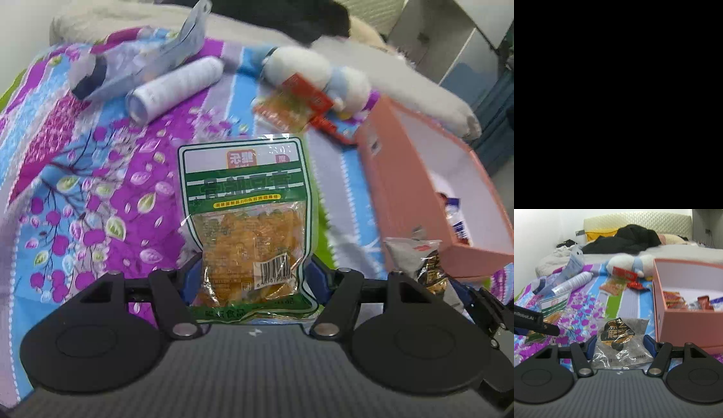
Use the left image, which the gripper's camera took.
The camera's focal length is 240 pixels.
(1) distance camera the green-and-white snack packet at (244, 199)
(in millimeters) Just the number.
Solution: 157
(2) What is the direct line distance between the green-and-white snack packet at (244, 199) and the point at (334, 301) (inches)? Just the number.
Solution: 3.8
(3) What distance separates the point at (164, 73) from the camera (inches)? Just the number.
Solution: 13.2
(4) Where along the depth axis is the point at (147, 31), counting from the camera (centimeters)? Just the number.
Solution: 41.8
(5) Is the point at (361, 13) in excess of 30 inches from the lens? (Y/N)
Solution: Y
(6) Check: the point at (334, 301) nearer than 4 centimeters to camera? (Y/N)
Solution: N
